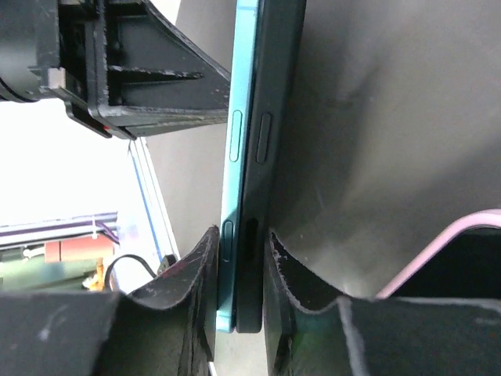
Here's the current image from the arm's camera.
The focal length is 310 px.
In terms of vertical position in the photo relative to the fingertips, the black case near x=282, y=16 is further up.
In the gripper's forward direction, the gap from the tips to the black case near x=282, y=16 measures 2.4 centimeters.
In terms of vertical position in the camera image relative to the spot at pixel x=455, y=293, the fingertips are further up.
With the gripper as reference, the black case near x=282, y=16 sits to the right.
